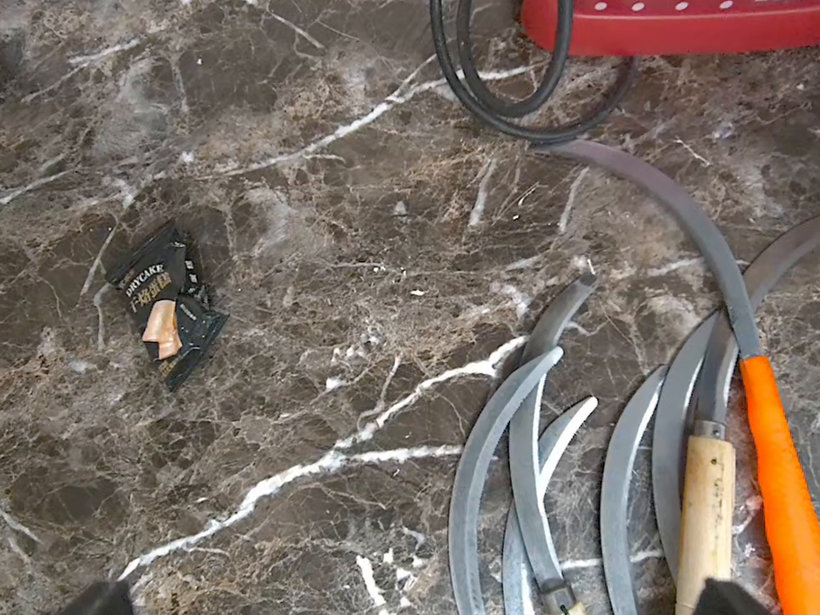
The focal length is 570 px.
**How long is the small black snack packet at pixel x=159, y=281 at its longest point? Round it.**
8 centimeters end to end.

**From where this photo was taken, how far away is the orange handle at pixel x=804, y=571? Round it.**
Approximately 29 centimeters.

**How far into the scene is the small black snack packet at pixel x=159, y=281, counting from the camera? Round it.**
About 32 centimeters.

